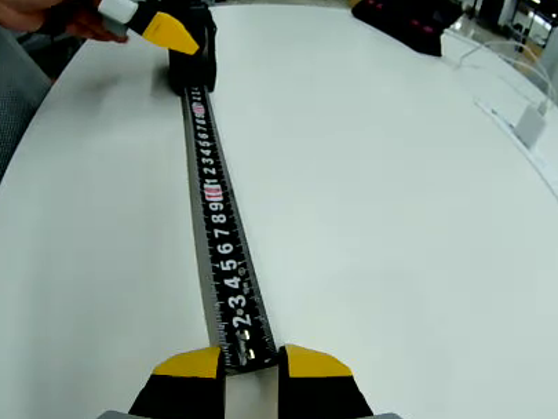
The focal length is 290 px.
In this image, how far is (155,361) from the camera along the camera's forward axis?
4.56 inches

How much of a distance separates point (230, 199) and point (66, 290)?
0.11 m

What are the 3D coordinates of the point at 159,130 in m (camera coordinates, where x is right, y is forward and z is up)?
(-0.096, 0.215, 0.064)

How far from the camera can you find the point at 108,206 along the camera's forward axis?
166 mm

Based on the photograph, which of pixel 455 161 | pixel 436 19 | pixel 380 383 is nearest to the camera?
pixel 380 383

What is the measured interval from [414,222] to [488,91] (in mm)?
386

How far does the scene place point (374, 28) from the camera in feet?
1.56

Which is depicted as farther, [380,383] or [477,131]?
[477,131]

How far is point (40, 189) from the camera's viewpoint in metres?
0.17

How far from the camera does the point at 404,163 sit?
8.65 inches

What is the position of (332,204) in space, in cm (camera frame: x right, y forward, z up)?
(3.5, 18.6, 0.3)

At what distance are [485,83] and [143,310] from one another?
0.59 m

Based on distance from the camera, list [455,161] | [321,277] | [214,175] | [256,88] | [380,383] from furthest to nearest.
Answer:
[256,88], [455,161], [214,175], [321,277], [380,383]

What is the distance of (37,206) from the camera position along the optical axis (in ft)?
0.52

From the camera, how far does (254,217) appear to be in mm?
173

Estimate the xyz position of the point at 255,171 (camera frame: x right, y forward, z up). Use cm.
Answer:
(-1.6, 19.6, 2.6)

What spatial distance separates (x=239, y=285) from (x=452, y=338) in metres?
0.13

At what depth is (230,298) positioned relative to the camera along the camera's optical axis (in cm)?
12.4

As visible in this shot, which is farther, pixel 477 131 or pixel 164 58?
pixel 164 58

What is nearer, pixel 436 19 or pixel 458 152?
pixel 458 152

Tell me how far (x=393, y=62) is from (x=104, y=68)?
0.40 m

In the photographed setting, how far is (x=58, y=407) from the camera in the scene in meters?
0.09

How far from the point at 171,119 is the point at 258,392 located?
0.21 m
